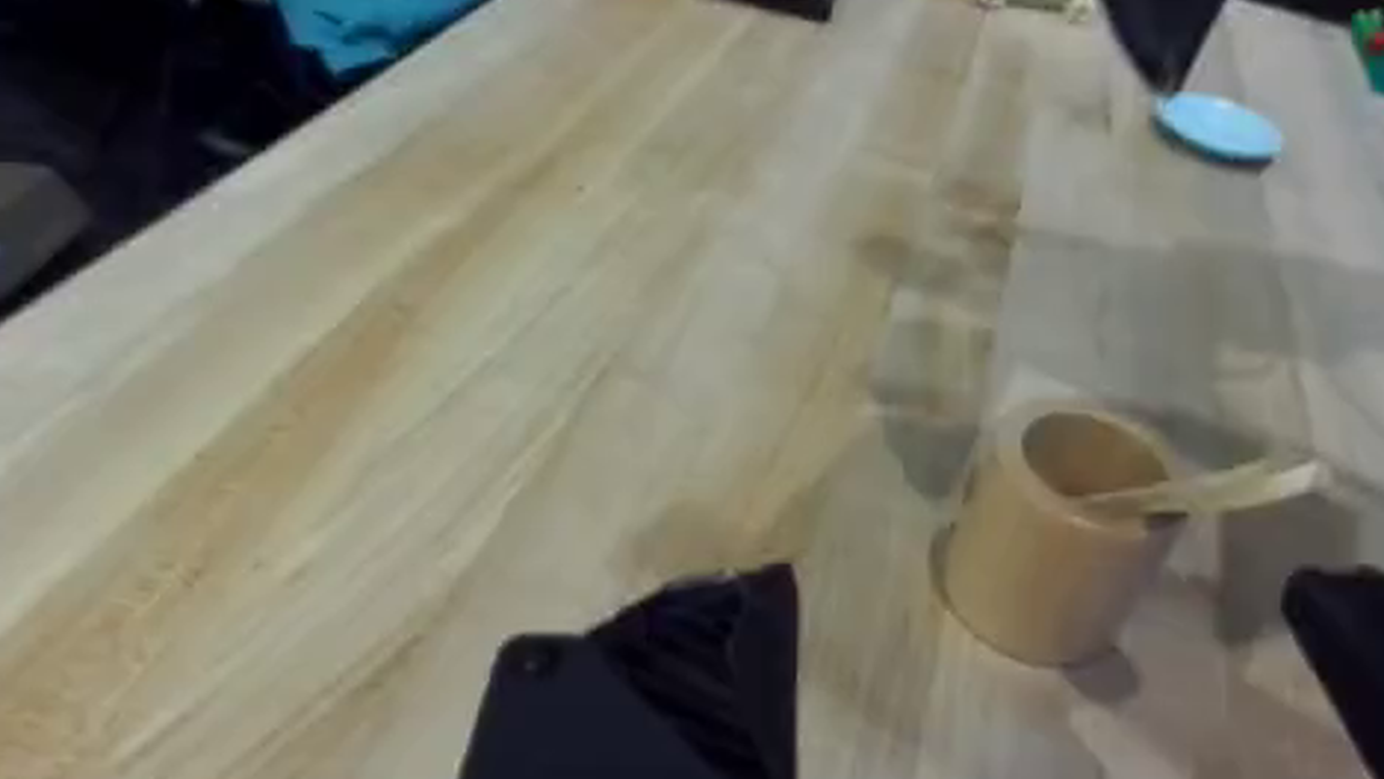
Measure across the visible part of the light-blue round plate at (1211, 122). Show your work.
True span: about 7.9 cm
Edge pixels: (1157, 107), (1283, 149)
Apparent span = sqrt((1283 - 1157)^2 + (149 - 107)^2) = 133 px
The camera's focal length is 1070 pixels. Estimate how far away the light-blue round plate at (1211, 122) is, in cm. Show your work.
Distance = focal length * true span / apparent span = 1070 * 7.9 / 133 = 63.6 cm
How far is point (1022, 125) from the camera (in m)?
0.620
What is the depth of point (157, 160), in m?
1.750
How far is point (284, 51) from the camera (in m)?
1.869
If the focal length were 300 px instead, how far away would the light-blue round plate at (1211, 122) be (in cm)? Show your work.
Distance = focal length * true span / apparent span = 300 * 7.9 / 133 = 17.8 cm
